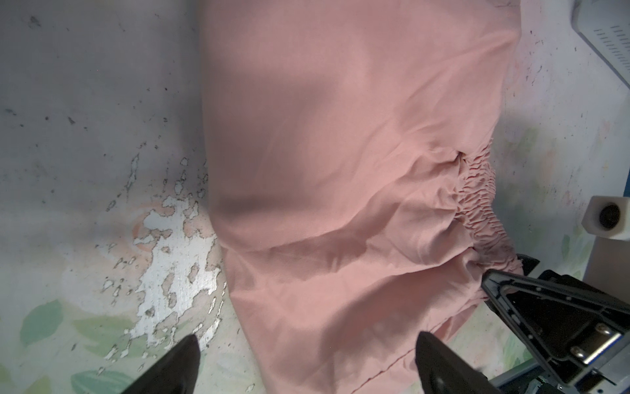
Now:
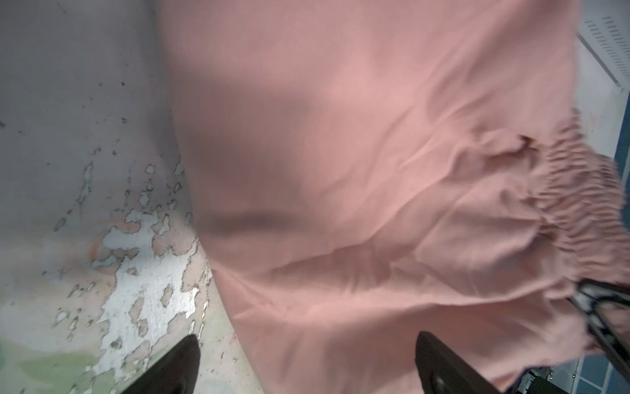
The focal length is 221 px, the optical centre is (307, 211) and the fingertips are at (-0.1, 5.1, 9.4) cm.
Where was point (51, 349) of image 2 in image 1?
[98, 312]
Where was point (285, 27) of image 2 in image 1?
[304, 42]
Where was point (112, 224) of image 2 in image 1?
[151, 208]
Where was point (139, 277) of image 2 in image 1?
[171, 255]
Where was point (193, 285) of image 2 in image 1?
[215, 265]
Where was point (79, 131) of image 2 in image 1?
[130, 128]
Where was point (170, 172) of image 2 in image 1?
[201, 165]
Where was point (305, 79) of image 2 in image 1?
[315, 84]
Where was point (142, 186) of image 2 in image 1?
[177, 176]
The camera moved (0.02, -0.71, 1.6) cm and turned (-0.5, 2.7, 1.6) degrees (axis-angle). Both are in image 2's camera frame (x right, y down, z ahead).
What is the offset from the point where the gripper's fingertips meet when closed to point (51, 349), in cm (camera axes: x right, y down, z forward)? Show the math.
Match in image 1: (98, 312)
Lens distortion: small
With the camera's turn undone = (98, 312) rotated by (0.5, -2.7, -1.6) degrees = (81, 321)
Parallax in x = 81 − 51 = 30 px
Pixels from centre = 81 − 307 = -226 px
Depth = (focal length × move right − pixels from centre × move ahead) ÷ parallax = (221 × 0.02 − (-226) × 1.6) ÷ 30 = (4.42 − (-361.6)) ÷ 30 = 366.02 ÷ 30 = 12.2 cm
Right of the camera ≈ -14.3 cm
Down from the camera ≈ 7.1 cm
Offset = (right, down, depth) − fingertips = (-14.3, 7.1, 12.2) − (-0.1, 5.1, 9.4) = (-14.2, 2.0, 2.8) cm
Between the fingers? no
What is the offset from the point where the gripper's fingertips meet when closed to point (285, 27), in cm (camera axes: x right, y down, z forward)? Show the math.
Match in image 1: (304, 42)
Lens distortion: small
With the camera's turn undone = (304, 42) rotated by (0.5, -2.7, -1.6) degrees = (289, 39)
Parallax in y = 39 − 27 = 12 px
Pixels from centre = 39 − 211 = -172 px
Depth = (focal length × move down − pixels from centre × move ahead) ÷ parallax = (221 × (-0.71) − (-172) × 1.6) ÷ 12 = (-156.91 − (-275.2)) ÷ 12 = 118.29 ÷ 12 = 9.9 cm
Right of the camera ≈ -1.0 cm
Down from the camera ≈ -7.8 cm
Offset = (right, down, depth) − fingertips = (-1.0, -7.8, 9.9) − (-0.1, 5.1, 9.4) = (-0.9, -12.9, 0.5) cm
Between the fingers? no
